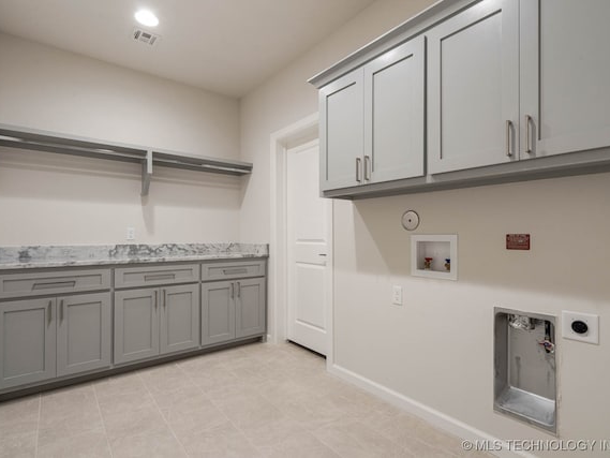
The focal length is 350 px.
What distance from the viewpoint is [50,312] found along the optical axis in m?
2.54

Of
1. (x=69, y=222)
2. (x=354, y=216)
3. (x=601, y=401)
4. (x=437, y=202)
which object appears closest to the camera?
(x=601, y=401)

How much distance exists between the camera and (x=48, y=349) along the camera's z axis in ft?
8.29

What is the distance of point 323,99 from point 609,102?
5.27 feet

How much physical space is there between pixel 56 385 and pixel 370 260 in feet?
8.11

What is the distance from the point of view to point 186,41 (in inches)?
118

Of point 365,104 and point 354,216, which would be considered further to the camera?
point 354,216

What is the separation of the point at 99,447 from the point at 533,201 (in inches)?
99.4

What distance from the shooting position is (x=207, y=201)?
12.9 feet

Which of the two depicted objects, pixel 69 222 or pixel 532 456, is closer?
pixel 532 456

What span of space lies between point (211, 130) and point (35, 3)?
175 centimetres

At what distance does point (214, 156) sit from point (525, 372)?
348cm

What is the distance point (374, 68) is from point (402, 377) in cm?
191

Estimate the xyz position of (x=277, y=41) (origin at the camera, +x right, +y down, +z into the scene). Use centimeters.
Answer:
(-24, -161, 301)

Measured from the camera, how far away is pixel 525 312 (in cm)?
166

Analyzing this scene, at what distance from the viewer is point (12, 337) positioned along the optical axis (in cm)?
241

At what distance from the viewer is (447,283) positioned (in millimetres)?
1989

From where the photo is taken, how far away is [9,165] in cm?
291

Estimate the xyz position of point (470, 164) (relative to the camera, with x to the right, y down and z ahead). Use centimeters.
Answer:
(74, -29, 156)

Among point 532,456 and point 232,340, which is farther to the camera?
point 232,340

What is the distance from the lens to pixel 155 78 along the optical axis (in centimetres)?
363

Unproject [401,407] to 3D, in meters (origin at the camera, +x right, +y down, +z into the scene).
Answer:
(0.62, 1.13, 2.22)

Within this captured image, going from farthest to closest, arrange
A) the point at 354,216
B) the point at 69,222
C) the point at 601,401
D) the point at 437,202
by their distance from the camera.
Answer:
the point at 69,222
the point at 354,216
the point at 437,202
the point at 601,401
